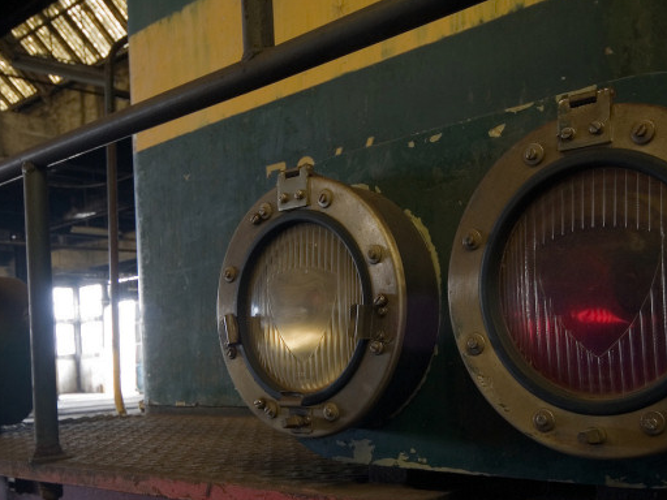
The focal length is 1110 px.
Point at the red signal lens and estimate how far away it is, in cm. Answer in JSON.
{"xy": [607, 281], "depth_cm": 107.3}
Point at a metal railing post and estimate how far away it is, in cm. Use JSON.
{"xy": [42, 314], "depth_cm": 164.6}
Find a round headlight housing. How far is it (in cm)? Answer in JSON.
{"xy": [327, 306], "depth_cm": 127.2}
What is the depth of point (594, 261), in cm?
108.3
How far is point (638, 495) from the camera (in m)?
1.085
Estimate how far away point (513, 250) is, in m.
1.133
